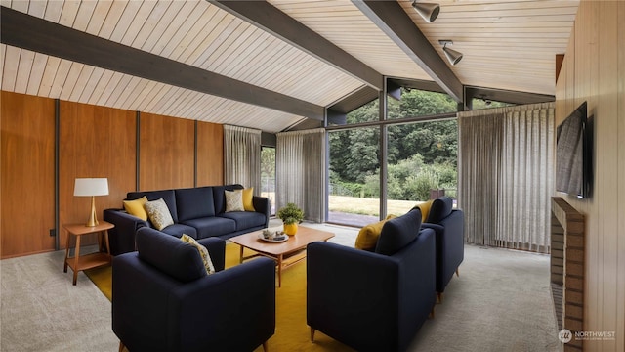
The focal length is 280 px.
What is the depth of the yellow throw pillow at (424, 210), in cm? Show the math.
Opposite edges: (434, 200), (422, 222)
Physical span ≈ 26.1 cm
Span in the image = √((434 − 422)² + (222 − 200)²) = 25 px
Distance = focal length × physical span ÷ span in the image = 280 × 26.1 ÷ 25 = 292.3 cm
